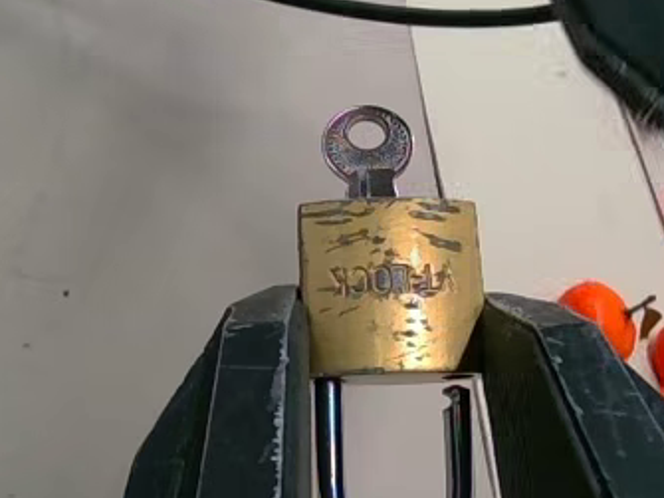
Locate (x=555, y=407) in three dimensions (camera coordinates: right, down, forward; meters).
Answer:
(0.021, 0.015, 0.071)

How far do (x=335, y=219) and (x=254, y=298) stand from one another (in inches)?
0.61

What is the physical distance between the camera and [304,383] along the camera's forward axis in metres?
0.087

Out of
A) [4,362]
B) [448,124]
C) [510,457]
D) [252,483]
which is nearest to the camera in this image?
[252,483]

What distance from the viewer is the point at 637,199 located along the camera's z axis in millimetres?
478

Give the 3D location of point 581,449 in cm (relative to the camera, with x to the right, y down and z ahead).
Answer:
(2.2, 1.7, 6.7)

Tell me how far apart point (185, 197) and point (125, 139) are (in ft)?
0.082

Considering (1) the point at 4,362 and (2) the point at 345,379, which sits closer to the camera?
(2) the point at 345,379

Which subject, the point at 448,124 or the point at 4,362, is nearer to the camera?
the point at 4,362

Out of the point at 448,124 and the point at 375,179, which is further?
the point at 448,124

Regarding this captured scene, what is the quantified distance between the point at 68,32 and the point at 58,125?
34 mm

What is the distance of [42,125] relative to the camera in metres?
0.225

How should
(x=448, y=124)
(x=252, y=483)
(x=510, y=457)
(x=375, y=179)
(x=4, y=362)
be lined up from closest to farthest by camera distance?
1. (x=252, y=483)
2. (x=510, y=457)
3. (x=375, y=179)
4. (x=4, y=362)
5. (x=448, y=124)

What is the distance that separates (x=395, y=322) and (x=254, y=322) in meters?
0.020

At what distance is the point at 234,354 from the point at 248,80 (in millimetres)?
217

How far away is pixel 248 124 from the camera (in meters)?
0.276

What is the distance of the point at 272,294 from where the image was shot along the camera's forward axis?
103mm

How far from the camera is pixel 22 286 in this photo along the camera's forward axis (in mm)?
202

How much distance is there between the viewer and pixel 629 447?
66mm

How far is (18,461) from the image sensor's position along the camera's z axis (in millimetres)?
184

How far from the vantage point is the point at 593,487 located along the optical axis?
6.4 cm

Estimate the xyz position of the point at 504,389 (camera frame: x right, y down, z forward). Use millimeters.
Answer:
(20, 17, 91)

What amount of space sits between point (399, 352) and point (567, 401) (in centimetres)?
2.9
